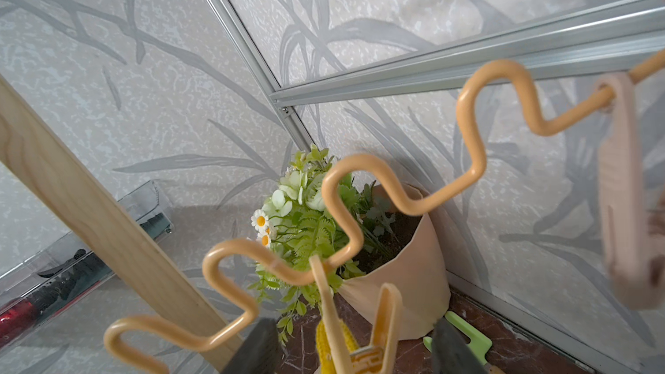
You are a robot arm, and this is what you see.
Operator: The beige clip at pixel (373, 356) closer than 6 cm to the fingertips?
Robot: Yes
